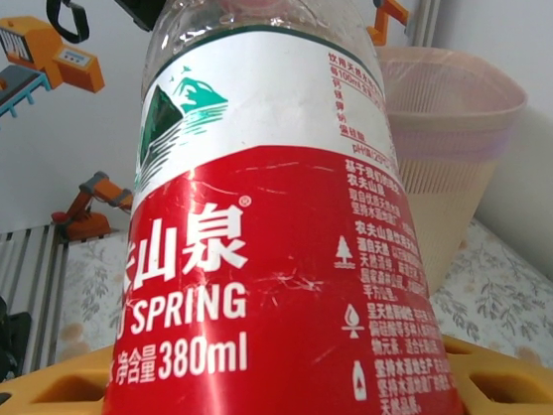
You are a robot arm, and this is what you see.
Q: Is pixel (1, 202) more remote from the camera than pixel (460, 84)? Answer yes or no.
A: Yes.
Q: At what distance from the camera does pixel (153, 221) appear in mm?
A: 63 mm.
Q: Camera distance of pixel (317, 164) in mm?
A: 63 mm.
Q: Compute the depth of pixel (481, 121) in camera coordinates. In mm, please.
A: 383 mm.
